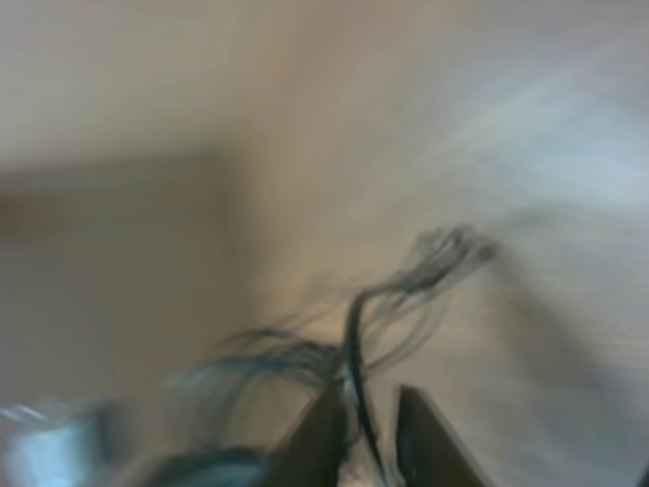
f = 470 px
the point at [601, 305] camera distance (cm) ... 22
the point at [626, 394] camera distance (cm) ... 22
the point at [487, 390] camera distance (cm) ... 33
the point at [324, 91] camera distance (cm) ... 50
